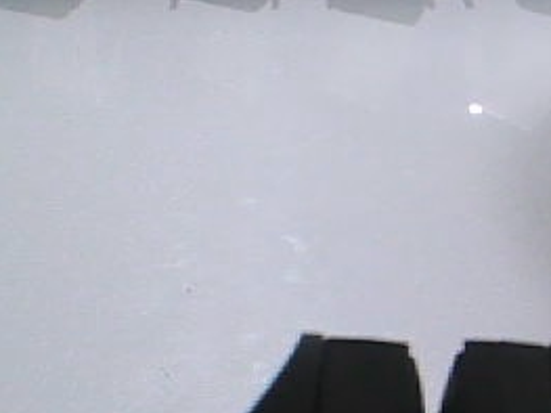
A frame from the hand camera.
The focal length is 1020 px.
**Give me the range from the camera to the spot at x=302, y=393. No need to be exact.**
Roughly 4 in.

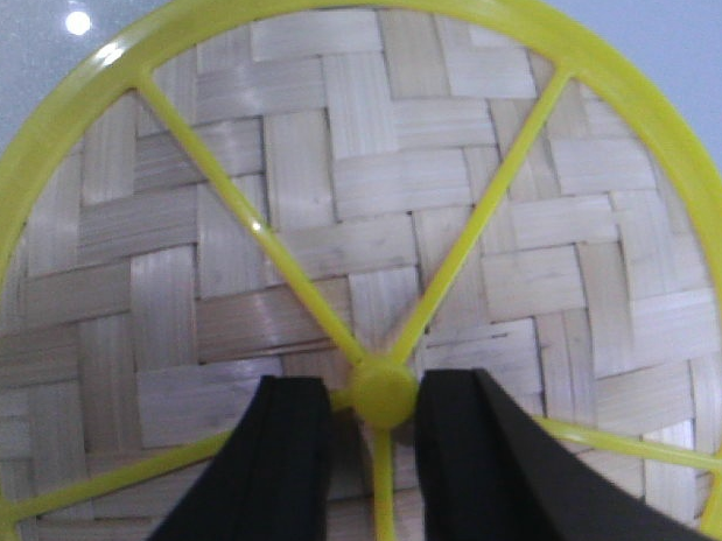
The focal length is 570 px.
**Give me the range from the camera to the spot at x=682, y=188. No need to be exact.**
Roughly 6 in.

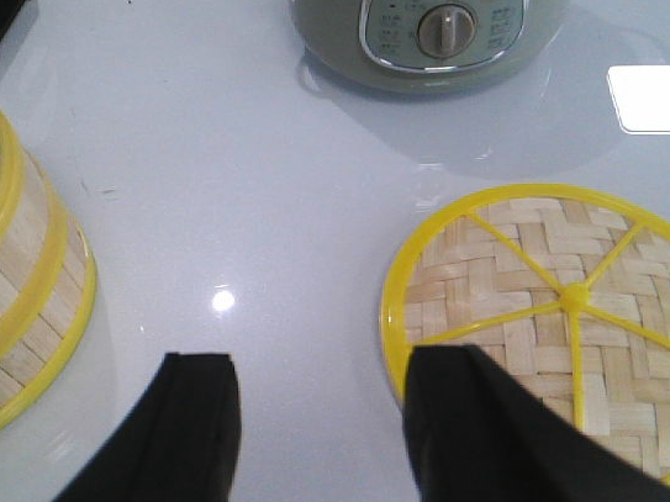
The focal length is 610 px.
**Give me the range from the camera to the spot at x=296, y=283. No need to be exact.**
Roughly 17 in.

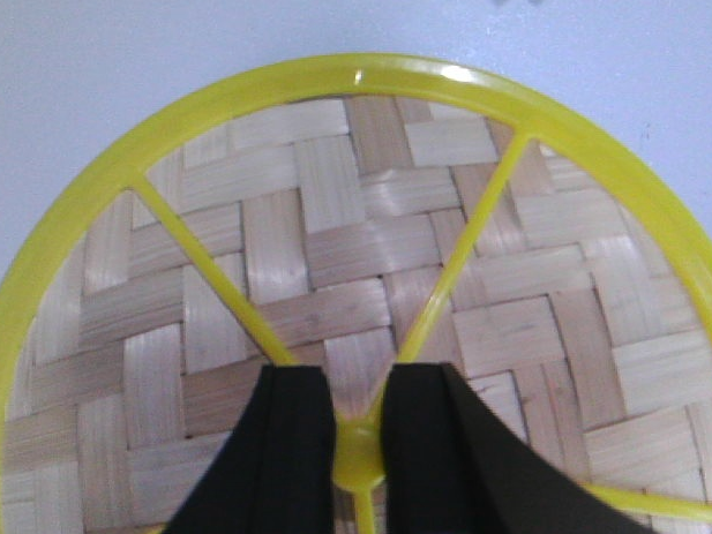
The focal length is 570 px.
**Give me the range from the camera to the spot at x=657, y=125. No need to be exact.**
Roughly 12 in.

